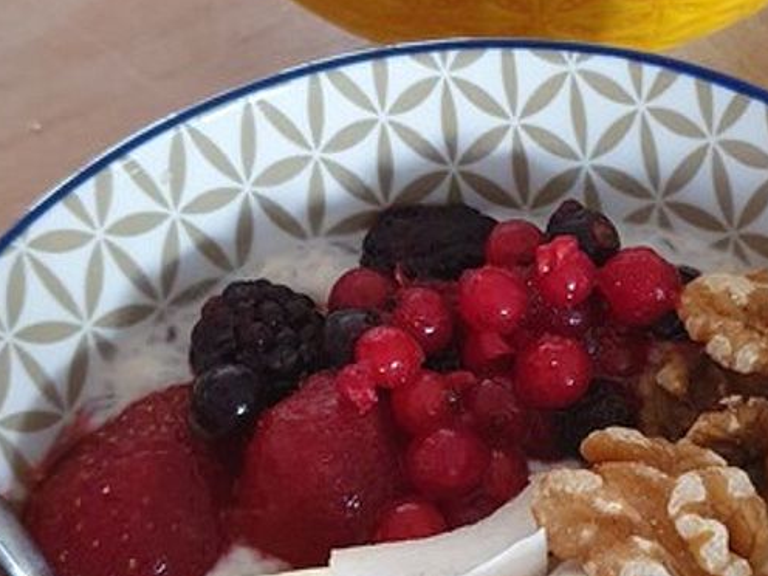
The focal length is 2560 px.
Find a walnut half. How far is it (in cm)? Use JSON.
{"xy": [658, 524], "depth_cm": 30.6}
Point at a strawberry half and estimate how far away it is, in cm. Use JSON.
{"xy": [130, 513], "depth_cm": 31.6}
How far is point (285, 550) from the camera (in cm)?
32.0
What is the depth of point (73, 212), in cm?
33.0
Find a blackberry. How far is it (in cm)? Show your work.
Position in the image: (428, 240)
Edges: (361, 248), (488, 234)
Apparent span = √((488 − 361)² + (248 − 234)²) = 128 px
Physical span ≈ 1.7 cm
Depth = focal length × physical span ÷ apparent span = 2560 × 1.7 ÷ 128 = 34.0 cm
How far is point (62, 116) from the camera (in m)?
0.38
